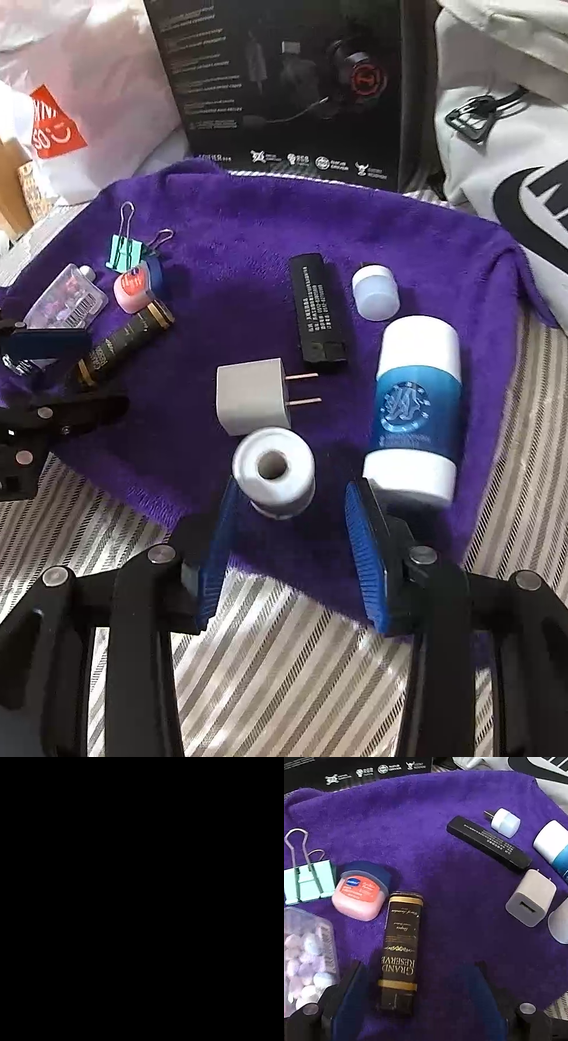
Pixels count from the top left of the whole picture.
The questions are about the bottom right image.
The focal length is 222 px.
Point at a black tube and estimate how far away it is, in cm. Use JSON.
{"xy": [401, 949], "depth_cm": 13.0}
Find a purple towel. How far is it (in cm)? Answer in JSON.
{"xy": [407, 817], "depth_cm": 19.9}
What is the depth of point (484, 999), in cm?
8.6
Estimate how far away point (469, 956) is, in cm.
14.0
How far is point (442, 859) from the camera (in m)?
0.178
